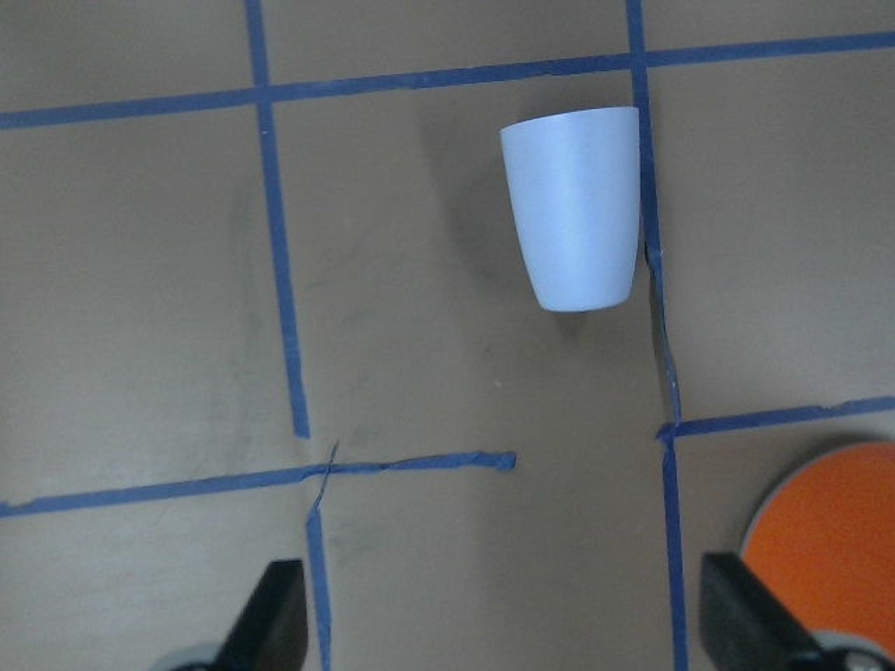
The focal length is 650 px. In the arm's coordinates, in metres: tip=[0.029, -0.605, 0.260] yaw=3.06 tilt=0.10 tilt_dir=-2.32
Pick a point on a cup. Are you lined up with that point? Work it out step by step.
Cup: at (574, 161)
Where the gripper would land: (447, 417)
Error right in the image: about 0.066 m
Error up in the image: about 0.146 m
Image right, in the arm's axes = (cos(yaw), sin(yaw)) = (cos(3.06), sin(3.06)) = (-0.997, 0.082)
Image up, in the arm's axes = (-sin(yaw), cos(yaw)) = (-0.082, -0.997)
Move = error right * image right + error up * image up = 0.066 * (-0.997, 0.082) + 0.146 * (-0.082, -0.997) = (-0.078, -0.140) m
New position = tip + move = (0.029, -0.605) + (-0.078, -0.140) = (-0.049, -0.745) m
Length of the move = sqrt((-0.078)^2 + (-0.140)^2) = 0.160 m
Lined up (within 0.02 m)? 0.160 >= 0.02, so no
